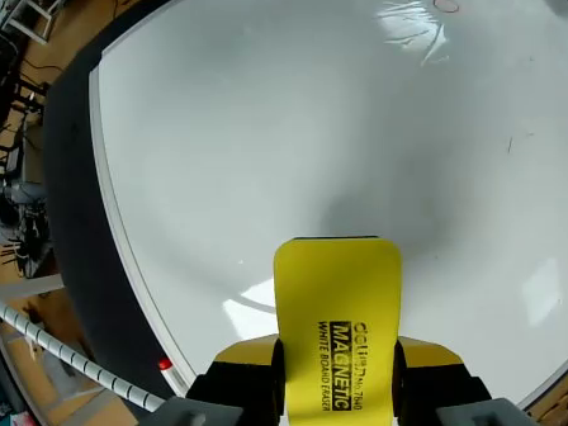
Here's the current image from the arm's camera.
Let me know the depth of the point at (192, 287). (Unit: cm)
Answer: 19.5 centimeters
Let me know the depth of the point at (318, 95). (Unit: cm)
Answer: 18.7 centimeters
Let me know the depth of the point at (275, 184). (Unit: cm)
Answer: 18.8 centimeters
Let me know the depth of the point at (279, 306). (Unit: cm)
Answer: 9.5 centimeters
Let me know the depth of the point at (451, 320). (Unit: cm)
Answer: 16.1 centimeters
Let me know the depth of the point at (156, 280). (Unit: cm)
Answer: 20.1 centimeters
